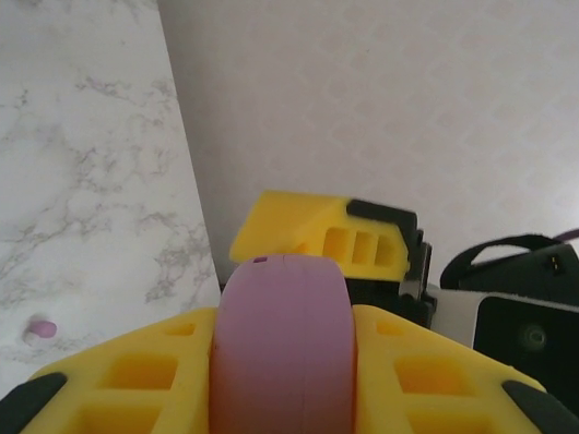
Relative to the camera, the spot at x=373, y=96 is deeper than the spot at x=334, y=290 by 53.9 cm.
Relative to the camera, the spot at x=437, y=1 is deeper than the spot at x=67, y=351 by 15.5 cm.
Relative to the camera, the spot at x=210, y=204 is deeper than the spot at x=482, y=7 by 19.8 cm.
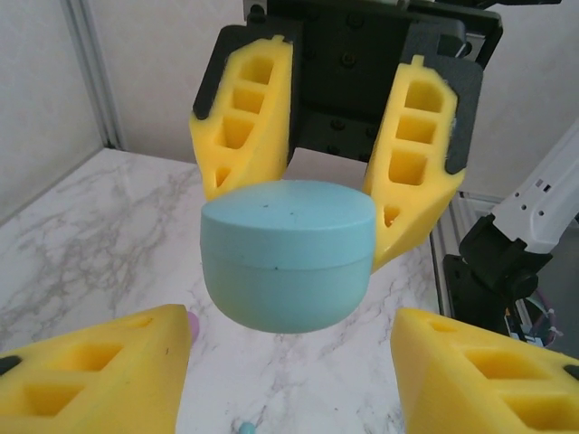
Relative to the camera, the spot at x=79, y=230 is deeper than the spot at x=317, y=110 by 42.2 cm.
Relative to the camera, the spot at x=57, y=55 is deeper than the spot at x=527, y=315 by 15.3 cm.
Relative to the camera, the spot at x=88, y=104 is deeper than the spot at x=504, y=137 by 10.1 cm.
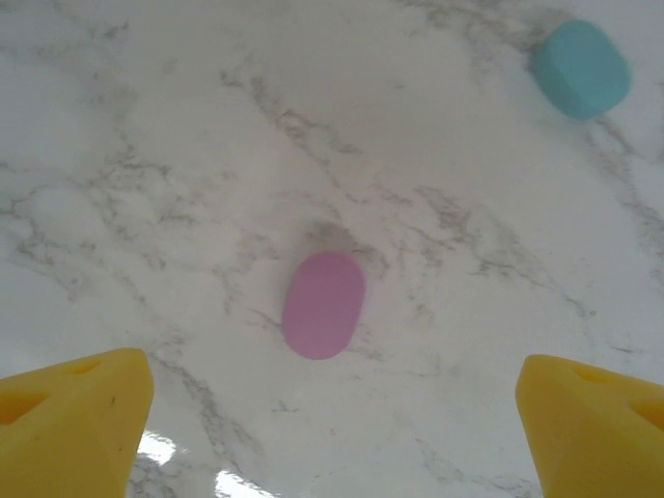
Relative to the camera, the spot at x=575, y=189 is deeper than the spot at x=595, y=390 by 19.1 cm.
